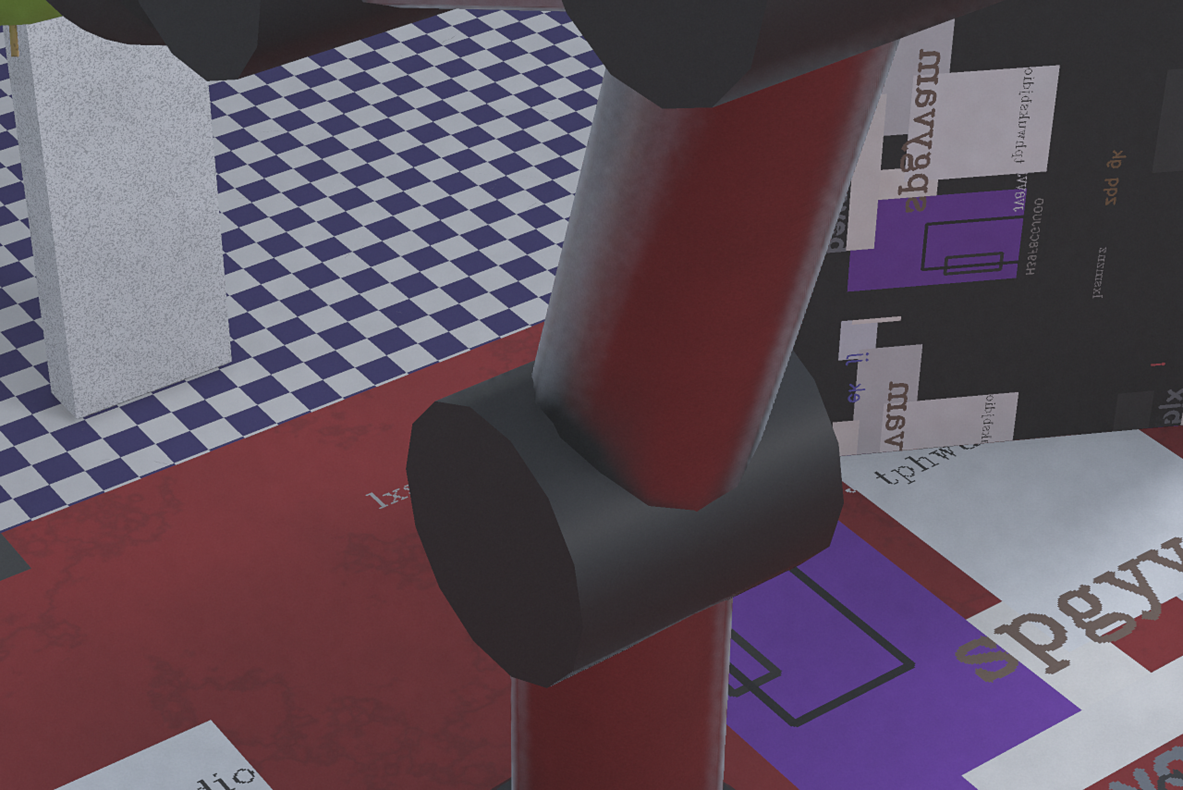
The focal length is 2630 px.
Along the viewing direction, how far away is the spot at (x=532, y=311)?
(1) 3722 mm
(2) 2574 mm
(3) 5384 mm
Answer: 2
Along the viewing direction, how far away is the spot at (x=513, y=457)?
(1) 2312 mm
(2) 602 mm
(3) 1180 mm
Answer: 2
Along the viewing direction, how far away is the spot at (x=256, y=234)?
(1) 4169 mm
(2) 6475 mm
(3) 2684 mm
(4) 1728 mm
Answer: 3
